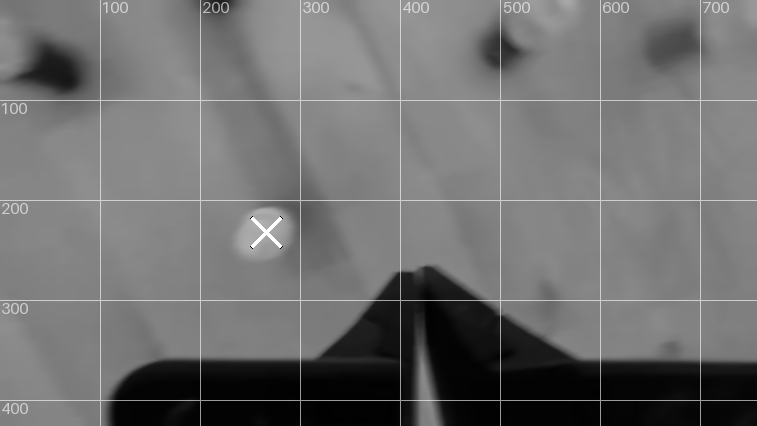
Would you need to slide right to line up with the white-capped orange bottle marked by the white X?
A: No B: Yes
A
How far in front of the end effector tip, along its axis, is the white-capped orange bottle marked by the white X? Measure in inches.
0.6 inches
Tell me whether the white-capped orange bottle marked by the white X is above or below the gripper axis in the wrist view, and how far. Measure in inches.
Up by 0.3 inches
